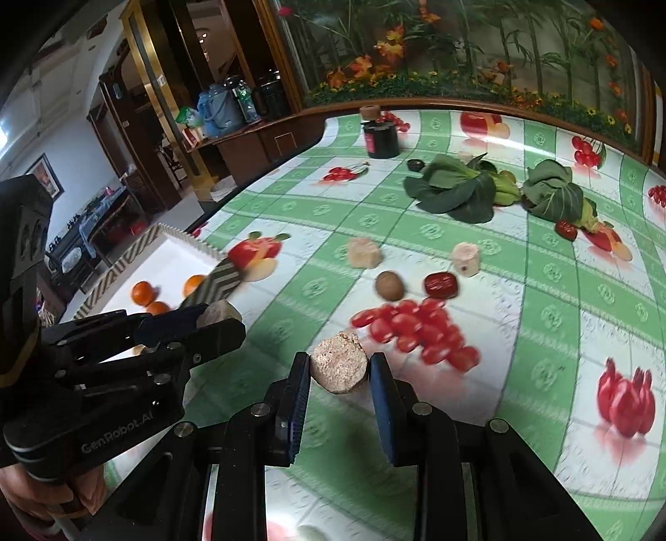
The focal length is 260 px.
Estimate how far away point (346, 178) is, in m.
0.348
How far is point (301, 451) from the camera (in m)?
0.136
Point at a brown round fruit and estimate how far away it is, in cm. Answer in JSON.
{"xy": [389, 285], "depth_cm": 18.0}
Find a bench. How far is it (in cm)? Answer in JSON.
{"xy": [541, 333], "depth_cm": 14.0}
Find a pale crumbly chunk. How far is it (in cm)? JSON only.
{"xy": [339, 366], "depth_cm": 11.1}
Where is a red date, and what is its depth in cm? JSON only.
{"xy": [440, 284], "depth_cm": 17.2}
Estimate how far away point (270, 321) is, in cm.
20.9
